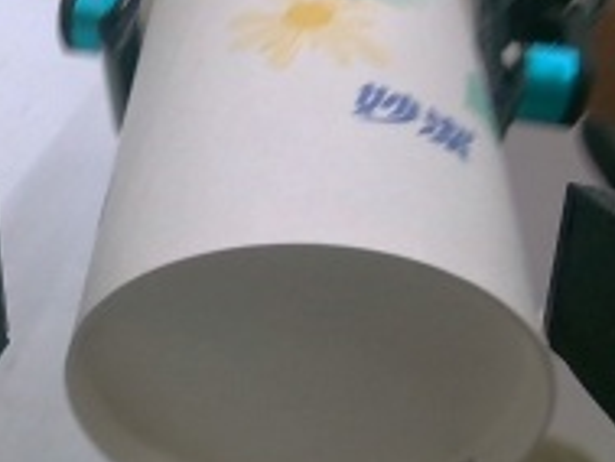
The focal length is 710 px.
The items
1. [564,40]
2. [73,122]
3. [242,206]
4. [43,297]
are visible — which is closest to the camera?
[242,206]

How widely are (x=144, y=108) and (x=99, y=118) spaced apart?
274mm

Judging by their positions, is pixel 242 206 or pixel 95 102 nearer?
pixel 242 206

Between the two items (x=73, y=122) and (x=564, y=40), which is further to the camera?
(x=73, y=122)

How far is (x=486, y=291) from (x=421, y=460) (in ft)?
0.105

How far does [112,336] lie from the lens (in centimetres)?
8.8

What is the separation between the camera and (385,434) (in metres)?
0.101

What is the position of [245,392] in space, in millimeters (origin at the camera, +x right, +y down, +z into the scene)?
(-9, 22, 95)

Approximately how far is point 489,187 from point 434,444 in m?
0.036

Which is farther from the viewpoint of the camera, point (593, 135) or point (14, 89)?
point (593, 135)

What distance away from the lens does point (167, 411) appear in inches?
3.83

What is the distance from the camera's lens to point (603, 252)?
0.323 feet

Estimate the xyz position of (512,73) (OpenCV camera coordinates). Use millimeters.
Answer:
(40, -31, 145)

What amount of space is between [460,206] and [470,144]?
0.046ft

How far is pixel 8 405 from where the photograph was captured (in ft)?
0.700

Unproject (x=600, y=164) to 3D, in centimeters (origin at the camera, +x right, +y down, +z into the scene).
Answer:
(15.2, -3.6, 39.5)

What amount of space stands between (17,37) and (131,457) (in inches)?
14.88

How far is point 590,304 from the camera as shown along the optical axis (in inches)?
3.96

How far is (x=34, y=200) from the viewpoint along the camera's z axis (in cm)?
29.6

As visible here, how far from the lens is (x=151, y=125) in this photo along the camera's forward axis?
0.102 m

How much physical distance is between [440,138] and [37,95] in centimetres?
31.9

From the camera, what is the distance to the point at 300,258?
0.081m

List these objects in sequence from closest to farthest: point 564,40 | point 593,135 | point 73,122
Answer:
1. point 564,40
2. point 73,122
3. point 593,135
